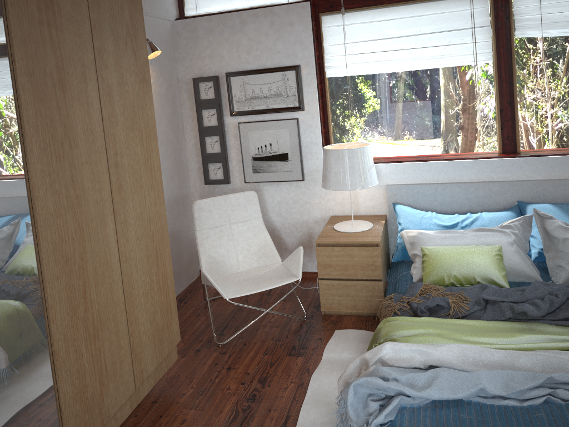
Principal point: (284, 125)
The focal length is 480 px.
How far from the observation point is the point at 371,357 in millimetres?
2077

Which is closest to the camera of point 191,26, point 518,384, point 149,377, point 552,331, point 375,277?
point 518,384

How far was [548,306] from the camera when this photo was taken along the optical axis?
7.42 feet

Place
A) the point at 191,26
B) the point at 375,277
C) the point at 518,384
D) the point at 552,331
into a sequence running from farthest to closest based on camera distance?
the point at 191,26
the point at 375,277
the point at 552,331
the point at 518,384

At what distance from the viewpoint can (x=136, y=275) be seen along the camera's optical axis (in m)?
2.31

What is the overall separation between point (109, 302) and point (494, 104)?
288 cm

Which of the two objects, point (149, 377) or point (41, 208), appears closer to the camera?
point (41, 208)

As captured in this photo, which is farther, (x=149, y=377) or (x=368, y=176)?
(x=368, y=176)

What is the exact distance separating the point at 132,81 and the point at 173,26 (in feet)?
5.82

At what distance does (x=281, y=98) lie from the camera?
382 cm

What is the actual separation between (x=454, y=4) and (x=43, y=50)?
9.22 ft

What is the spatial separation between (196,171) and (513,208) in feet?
8.06

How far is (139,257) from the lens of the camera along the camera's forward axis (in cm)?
235

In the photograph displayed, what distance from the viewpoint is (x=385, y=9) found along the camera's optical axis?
3.67m

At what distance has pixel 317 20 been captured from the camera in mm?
3844

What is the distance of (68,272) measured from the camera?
1887mm

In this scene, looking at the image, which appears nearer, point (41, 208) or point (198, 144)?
point (41, 208)

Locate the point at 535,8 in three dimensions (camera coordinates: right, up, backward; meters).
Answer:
(1.76, 0.82, -3.40)

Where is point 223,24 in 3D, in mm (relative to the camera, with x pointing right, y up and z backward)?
(-497, 815, -3925)

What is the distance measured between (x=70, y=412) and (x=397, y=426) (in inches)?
48.4

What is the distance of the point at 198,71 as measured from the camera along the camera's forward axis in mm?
4025

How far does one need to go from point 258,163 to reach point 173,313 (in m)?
1.54

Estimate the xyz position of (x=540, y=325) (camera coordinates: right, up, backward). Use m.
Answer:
(1.16, -0.91, -2.20)
